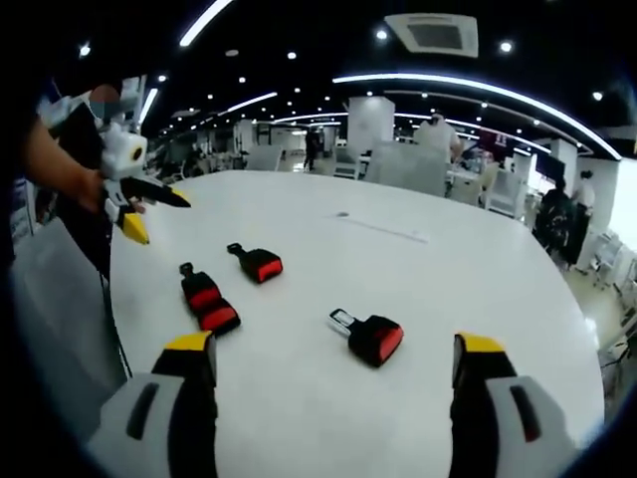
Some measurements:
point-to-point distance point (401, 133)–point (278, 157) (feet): 18
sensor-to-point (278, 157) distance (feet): 5
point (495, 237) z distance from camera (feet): 2
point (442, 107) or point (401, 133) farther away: point (401, 133)
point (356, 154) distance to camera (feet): 10
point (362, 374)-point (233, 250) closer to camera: point (362, 374)
